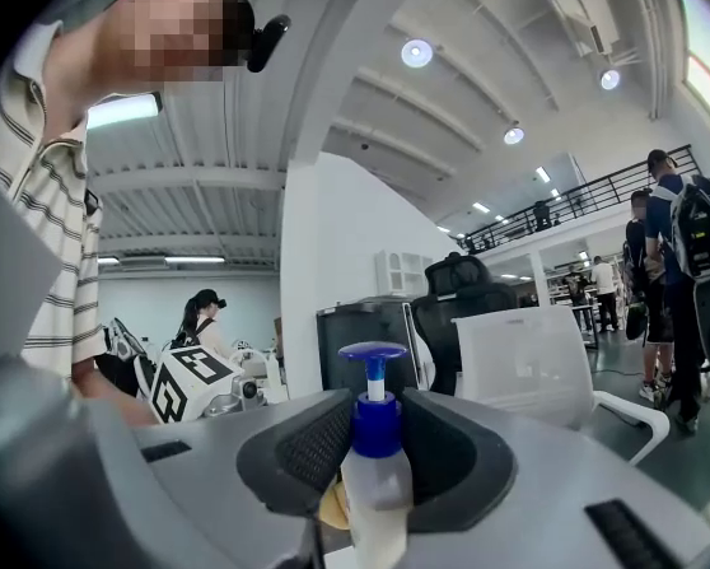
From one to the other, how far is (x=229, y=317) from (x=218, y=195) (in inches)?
101.98

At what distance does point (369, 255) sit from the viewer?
8.577 ft

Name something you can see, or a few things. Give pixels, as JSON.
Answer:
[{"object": "soap dispenser", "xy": [373, 469]}]

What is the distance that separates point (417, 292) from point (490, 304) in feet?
6.531

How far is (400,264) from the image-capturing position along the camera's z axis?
2.556 metres

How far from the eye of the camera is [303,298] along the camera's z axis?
4.443 feet

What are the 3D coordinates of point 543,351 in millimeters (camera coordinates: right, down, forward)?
(615, 217, 436)

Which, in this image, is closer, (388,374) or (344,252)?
(388,374)

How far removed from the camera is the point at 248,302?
3.923 metres

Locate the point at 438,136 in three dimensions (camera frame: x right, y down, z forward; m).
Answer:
(2.084, -3.950, 4.130)

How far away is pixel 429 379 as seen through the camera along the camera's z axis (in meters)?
1.135

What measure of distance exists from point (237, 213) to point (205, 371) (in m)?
2.946

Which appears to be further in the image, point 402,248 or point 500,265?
point 500,265

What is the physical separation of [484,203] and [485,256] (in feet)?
7.209

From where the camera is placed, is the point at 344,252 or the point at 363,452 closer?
the point at 363,452

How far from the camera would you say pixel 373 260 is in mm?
2625

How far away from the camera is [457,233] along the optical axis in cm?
623.2

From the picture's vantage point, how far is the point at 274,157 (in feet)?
5.533
